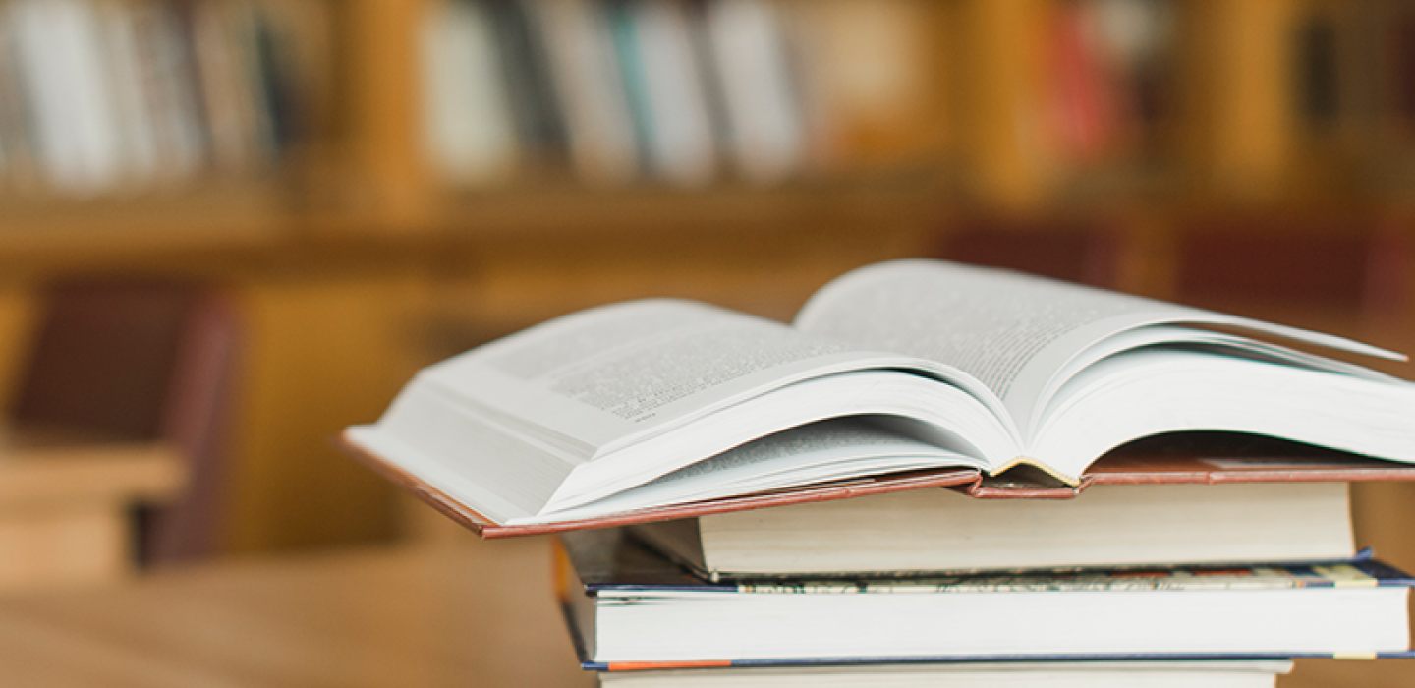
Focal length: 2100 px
Is the open book's right page at <1012, 323> less than 40 inches out from the lens?
A) No
B) Yes
B) Yes
How far is the surface at <596, 468> from me, looking through this camera?
A) 21.9 inches
B) 14.6 inches
C) 32.8 inches
D) 9.7 inches
A) 21.9 inches
Where along the depth axis is the open book's left page at <610, 402>, counting from the camera?
A) 23.3 inches
B) 45.0 inches
C) 87.0 inches
A) 23.3 inches
